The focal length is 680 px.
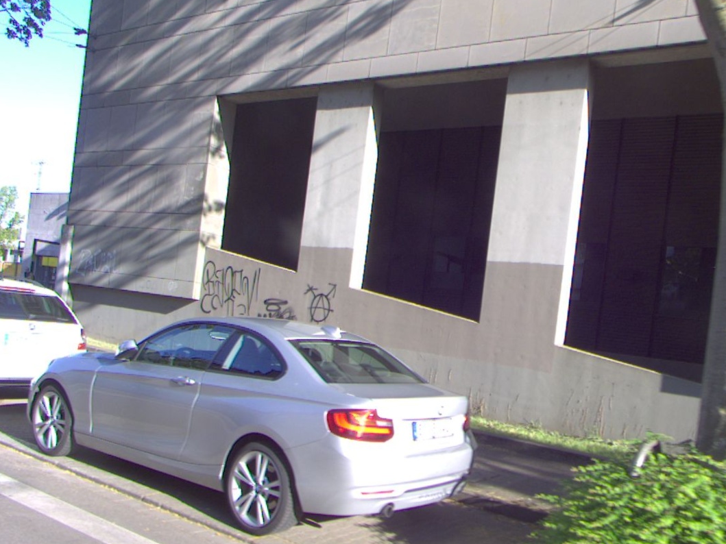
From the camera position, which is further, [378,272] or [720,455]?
[378,272]

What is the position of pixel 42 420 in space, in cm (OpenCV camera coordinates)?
(-288, 132, 661)

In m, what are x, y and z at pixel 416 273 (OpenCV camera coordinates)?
(1.54, 0.04, 19.10)

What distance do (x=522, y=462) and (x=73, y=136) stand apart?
14013 mm

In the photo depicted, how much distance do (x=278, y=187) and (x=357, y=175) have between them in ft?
32.6

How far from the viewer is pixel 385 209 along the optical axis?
20197mm

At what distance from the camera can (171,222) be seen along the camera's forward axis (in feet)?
48.5

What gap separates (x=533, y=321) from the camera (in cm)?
938

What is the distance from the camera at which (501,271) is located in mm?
9835

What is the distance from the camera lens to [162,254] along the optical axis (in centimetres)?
1487

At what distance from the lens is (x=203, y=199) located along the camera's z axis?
14.2m

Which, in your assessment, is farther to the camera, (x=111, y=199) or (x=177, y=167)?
(x=111, y=199)

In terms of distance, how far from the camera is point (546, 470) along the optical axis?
7009 mm

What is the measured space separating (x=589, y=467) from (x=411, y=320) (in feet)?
14.0

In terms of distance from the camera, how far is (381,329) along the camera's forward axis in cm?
1115

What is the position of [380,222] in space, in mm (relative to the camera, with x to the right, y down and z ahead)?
(565, -1381, 20192)

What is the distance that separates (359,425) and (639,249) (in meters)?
12.5

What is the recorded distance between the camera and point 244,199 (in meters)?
20.6

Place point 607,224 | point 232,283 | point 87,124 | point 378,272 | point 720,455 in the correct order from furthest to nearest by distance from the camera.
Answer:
point 378,272, point 87,124, point 607,224, point 232,283, point 720,455

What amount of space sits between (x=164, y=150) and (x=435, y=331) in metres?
7.75

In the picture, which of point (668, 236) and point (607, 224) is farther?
point (607, 224)

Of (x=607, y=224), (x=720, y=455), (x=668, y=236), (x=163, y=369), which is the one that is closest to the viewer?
(x=720, y=455)

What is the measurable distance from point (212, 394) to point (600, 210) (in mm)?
12883
